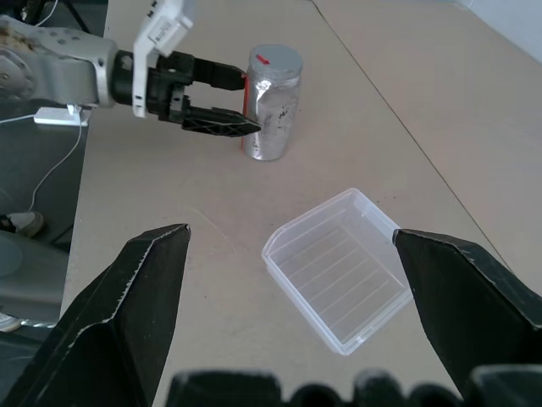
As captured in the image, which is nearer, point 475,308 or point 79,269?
point 475,308

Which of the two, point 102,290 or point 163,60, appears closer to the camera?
point 102,290

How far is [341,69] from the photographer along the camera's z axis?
53.1 cm

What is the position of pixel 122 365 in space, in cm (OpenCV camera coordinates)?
(-2.7, 3.0, 6.2)

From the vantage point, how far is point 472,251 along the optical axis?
7.4cm

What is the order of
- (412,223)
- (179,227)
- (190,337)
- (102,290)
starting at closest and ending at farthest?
(102,290)
(179,227)
(190,337)
(412,223)

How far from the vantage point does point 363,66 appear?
547 millimetres

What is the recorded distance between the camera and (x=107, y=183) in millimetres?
327

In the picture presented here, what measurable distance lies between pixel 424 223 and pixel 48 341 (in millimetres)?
364

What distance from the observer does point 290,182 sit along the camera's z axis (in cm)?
36.5

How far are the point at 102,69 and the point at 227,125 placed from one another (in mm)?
115

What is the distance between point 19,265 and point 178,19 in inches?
14.60

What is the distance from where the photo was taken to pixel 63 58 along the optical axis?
26.9 cm

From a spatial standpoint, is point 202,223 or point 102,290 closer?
point 102,290

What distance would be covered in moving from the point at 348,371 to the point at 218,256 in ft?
0.46

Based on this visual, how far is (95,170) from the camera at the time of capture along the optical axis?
0.34 m

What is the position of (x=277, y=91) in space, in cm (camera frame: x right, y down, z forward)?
(0.9, -10.3, 30.9)

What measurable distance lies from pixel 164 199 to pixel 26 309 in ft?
0.89

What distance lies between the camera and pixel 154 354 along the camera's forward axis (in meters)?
0.07

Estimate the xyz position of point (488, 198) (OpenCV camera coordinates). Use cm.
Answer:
(26.0, -0.6, 39.2)

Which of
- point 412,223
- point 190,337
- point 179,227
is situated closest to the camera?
point 179,227

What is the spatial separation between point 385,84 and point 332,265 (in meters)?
0.35

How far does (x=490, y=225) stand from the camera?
0.37 m
